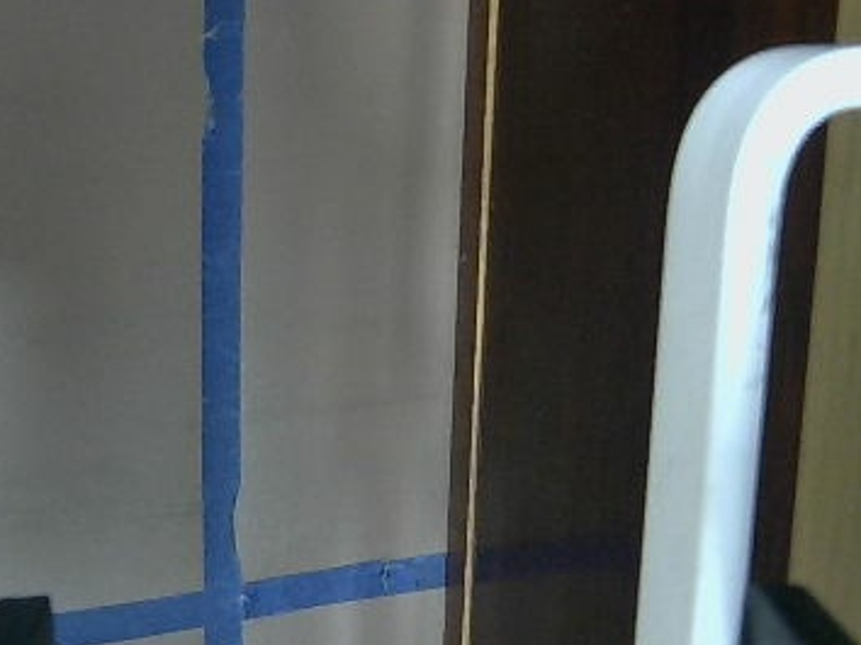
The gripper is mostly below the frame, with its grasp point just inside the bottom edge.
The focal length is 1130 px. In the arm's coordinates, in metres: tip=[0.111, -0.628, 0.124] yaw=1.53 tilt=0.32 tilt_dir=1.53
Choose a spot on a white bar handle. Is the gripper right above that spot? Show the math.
White bar handle: pixel (711, 424)
Where the gripper would land: (199, 389)
Offset right in the picture ~ 0.030 m
Offset up in the picture ~ 0.033 m (measured in the arm's xy plane; from this camera angle, the point appears below the landing spot)
Picture right, in the arm's axes = (cos(yaw), sin(yaw)) = (cos(1.53), sin(1.53)) = (0.041, 0.999)
Picture up, in the arm's axes = (-sin(yaw), cos(yaw)) = (-0.999, 0.041)
Move = offset right * picture right + offset up * picture up = 0.030 * (0.041, 0.999) + 0.033 * (-0.999, 0.041) = (-0.032, 0.031) m
Target = tip + move = (0.111, -0.628) + (-0.032, 0.031) = (0.079, -0.597) m
Length of the move = sqrt((-0.032)**2 + 0.031**2) = 0.045 m
Lined up (within 0.02 m)? 0.045 >= 0.02, so no
